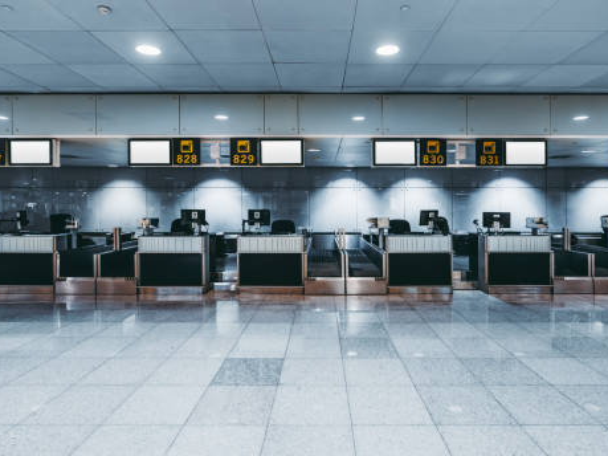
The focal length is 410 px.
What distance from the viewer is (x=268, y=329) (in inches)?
201

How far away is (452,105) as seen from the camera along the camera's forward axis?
288 inches

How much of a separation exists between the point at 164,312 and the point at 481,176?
34.5 ft

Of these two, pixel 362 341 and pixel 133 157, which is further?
pixel 133 157

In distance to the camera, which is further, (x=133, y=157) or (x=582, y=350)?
(x=133, y=157)

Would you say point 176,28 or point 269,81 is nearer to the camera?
point 176,28

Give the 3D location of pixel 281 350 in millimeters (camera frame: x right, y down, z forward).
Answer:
(-234, 1274, 4256)

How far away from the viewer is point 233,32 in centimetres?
481

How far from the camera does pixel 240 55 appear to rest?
5499 millimetres

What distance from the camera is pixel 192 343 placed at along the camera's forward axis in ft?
14.8

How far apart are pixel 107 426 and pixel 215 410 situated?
2.26 ft

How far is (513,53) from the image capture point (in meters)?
5.44

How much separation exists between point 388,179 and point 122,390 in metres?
10.7

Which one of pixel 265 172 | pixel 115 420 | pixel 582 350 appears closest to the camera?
pixel 115 420

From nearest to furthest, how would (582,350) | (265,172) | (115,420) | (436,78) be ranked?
(115,420)
(582,350)
(436,78)
(265,172)

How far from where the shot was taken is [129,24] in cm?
463

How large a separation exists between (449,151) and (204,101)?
5855 millimetres

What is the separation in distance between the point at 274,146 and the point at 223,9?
10.2 ft

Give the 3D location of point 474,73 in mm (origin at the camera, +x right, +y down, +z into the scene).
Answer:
(2616, -2363, 6232)

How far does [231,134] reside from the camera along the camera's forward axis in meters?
7.27

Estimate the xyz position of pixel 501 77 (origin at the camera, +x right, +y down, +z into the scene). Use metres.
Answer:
(3.11, -2.37, 6.40)

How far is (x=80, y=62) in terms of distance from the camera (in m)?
5.81

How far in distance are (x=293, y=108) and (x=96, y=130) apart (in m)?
3.55
